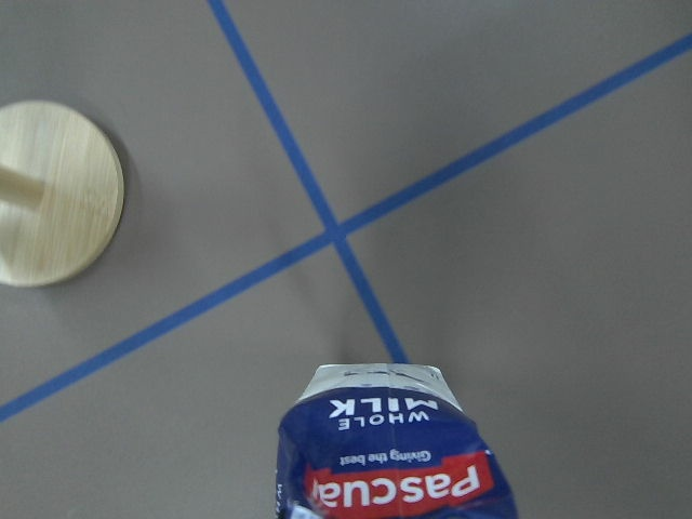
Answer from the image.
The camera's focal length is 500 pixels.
The distance between the lens and the surface at (x=527, y=150) is 35.3 cm.
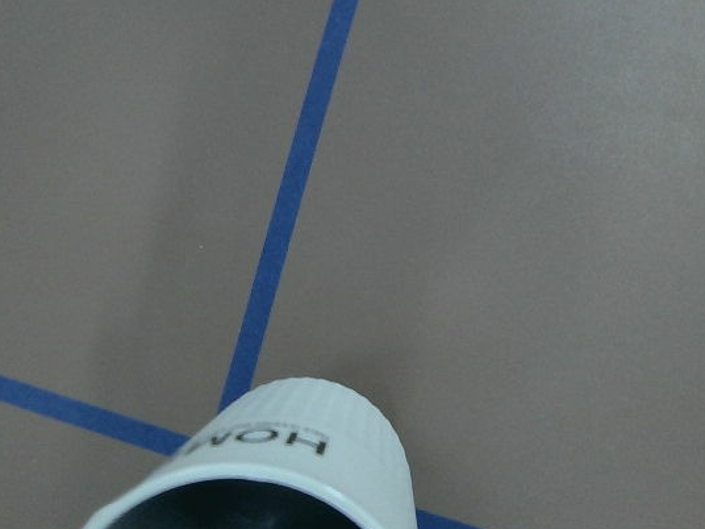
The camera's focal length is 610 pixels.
The distance between the lens and the surface at (x=412, y=137) is 24.3 cm.
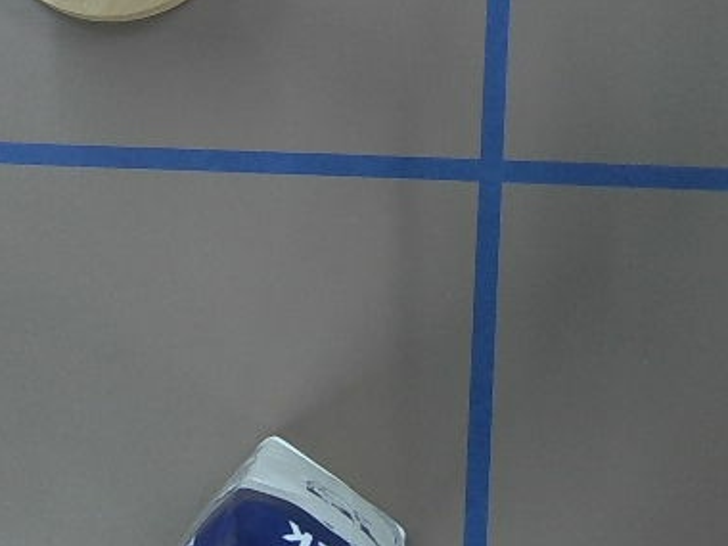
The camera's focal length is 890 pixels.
The distance between the lens and the surface at (x=659, y=81) is 40.6 cm.
